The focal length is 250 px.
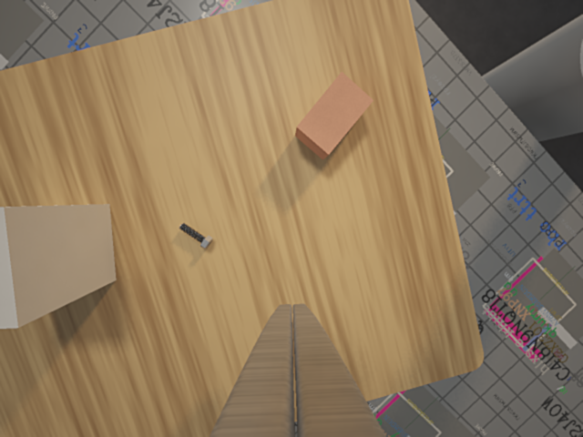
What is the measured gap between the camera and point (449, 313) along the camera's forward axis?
20.3cm

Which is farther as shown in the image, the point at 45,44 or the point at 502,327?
the point at 502,327

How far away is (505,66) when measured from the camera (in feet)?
0.793

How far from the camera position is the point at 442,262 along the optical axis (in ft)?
0.654

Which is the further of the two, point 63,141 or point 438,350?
point 438,350

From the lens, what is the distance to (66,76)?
0.178 meters

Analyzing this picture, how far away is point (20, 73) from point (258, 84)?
0.169 m

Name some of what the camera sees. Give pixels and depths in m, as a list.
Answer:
- bolt [196, 236]: 0.183 m
- block [332, 116]: 0.164 m

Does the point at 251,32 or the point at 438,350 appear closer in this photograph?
the point at 251,32

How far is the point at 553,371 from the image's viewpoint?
0.211 m

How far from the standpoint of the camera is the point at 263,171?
188 millimetres

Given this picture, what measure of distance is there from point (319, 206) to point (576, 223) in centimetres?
21.1

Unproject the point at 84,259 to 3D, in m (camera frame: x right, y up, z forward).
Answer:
(-0.135, -0.027, 0.161)

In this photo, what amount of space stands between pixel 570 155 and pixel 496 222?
4.687ft

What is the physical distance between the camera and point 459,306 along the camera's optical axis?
203 millimetres

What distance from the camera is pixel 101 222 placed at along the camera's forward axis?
0.582 ft

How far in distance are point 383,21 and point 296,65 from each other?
0.072 meters

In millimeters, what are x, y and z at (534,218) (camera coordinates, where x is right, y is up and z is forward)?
(196, 0, 200)
